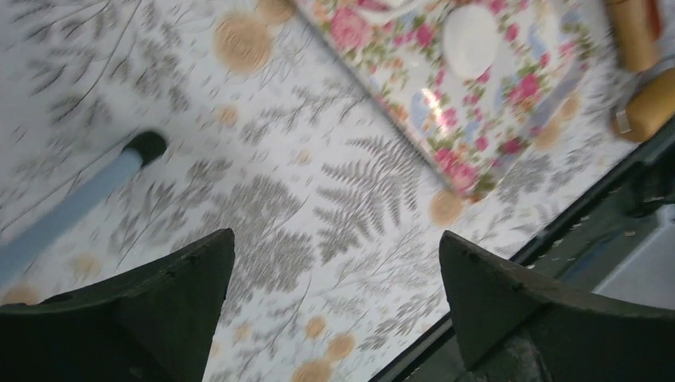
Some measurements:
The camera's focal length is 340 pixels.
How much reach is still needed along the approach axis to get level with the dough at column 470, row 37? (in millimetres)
220

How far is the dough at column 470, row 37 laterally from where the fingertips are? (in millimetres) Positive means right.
+118

